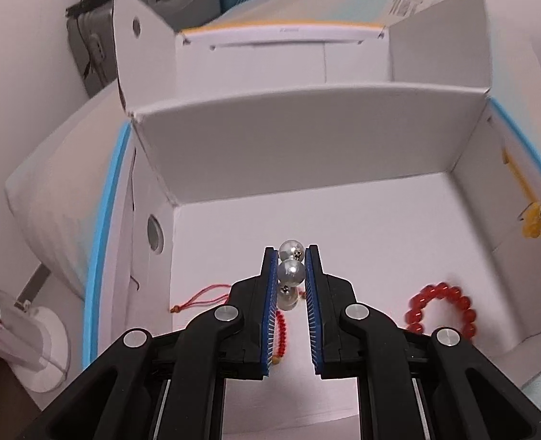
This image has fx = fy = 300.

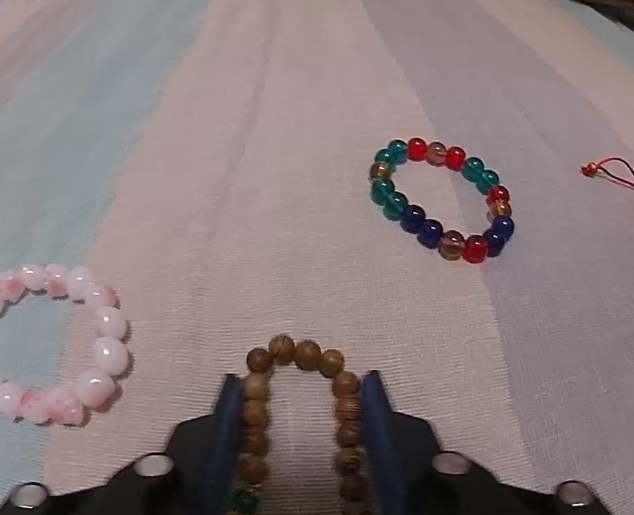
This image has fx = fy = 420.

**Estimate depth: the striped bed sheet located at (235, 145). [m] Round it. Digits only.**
0.19

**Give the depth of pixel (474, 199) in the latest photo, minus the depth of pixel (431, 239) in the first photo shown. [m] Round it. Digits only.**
-0.09

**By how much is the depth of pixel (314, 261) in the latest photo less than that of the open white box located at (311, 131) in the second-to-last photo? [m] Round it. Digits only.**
0.09

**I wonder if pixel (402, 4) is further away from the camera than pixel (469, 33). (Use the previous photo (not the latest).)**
yes

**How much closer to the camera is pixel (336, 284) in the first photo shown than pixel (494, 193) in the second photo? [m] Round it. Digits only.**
0.08

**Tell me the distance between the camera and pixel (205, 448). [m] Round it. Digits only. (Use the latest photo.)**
0.08

